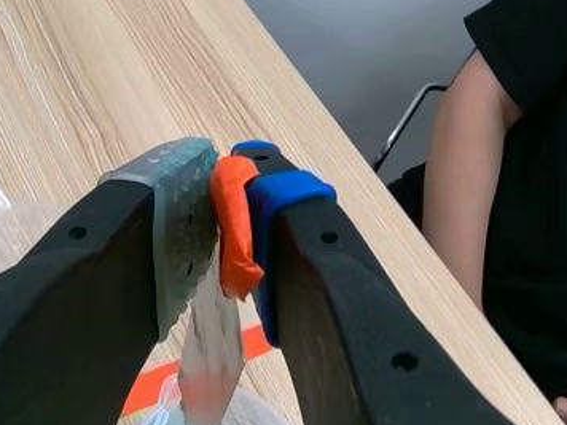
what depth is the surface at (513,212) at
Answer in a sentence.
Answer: The surface at (513,212) appears at a camera distance of 67.9 cm.
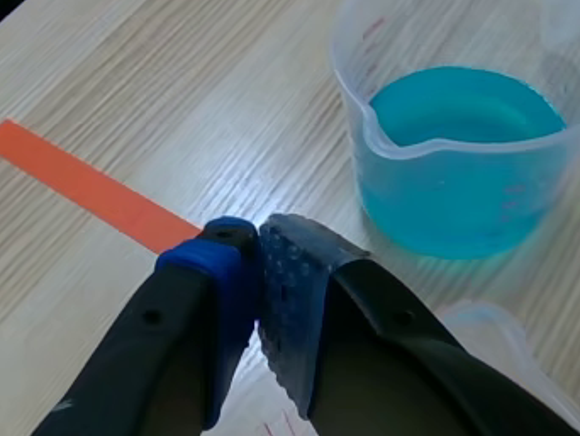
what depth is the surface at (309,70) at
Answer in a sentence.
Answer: The surface at (309,70) appears at a camera distance of 33.8 cm.
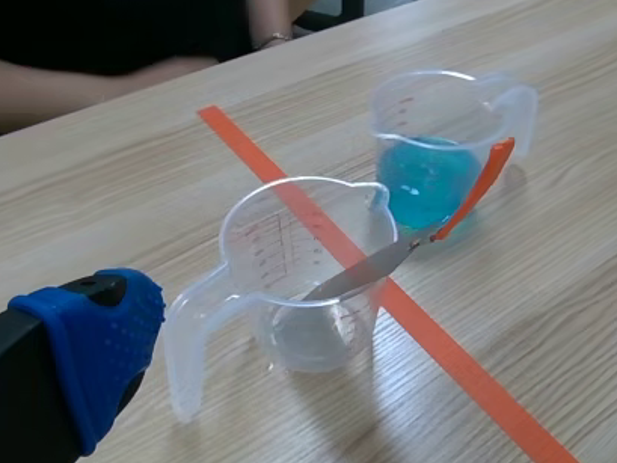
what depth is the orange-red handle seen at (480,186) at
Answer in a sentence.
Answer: The orange-red handle seen at (480,186) appears at a camera distance of 41.3 cm.
